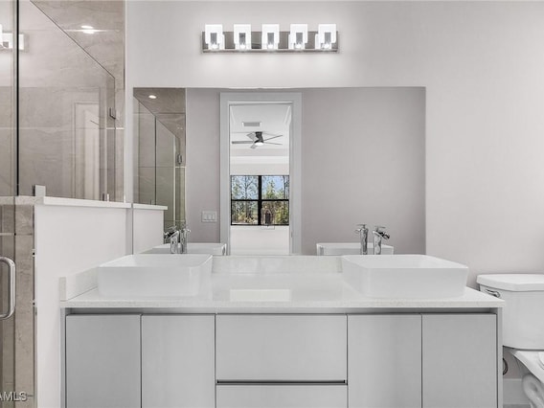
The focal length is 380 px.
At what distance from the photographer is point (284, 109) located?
217cm

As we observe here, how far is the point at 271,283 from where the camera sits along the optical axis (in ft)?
6.28

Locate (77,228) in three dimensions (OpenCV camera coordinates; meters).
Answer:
(-0.83, 0.10, 1.62)

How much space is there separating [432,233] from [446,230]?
0.08 m

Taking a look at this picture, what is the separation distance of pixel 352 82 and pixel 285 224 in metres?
0.89

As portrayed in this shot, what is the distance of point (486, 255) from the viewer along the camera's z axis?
2184 millimetres

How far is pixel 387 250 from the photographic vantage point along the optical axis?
85.1 inches

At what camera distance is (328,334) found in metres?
1.55

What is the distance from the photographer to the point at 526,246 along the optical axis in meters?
2.18

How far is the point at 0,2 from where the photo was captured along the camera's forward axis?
1.34 m

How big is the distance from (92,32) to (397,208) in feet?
6.56

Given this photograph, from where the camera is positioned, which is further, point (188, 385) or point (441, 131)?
point (441, 131)

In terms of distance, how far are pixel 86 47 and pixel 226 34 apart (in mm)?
792

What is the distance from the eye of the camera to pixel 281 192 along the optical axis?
7.04 ft

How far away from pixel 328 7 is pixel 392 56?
1.49 feet

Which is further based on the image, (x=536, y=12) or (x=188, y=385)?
(x=536, y=12)

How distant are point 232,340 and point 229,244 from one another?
2.32ft

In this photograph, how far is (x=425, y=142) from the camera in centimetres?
217

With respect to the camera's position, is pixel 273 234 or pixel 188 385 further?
pixel 273 234

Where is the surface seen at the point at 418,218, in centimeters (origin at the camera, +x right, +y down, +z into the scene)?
(83, 8, 218)

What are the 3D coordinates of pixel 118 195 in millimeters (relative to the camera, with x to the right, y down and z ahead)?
(-878, -46, 2171)
